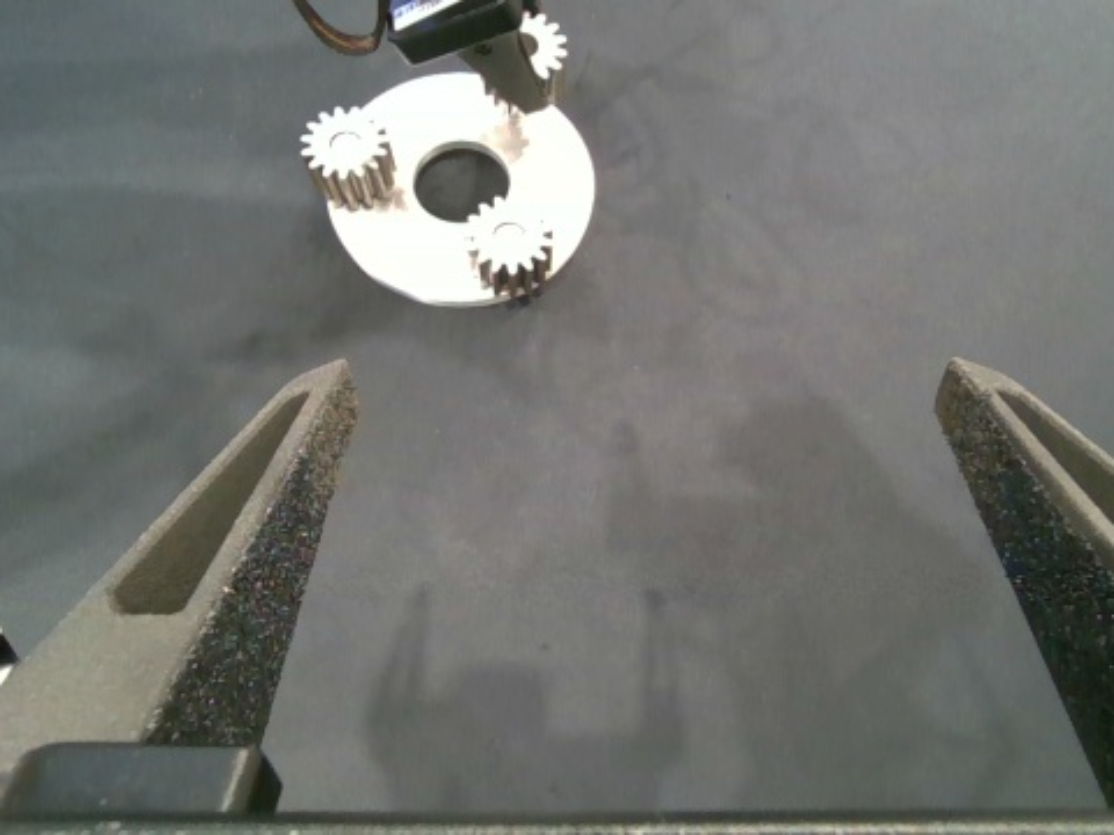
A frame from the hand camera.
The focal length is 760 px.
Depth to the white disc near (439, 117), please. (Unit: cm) around 39.6 centimeters
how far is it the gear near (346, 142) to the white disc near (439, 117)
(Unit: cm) around 5.7 centimeters
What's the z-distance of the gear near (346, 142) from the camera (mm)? around 363 millimeters
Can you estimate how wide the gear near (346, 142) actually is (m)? around 0.042 meters
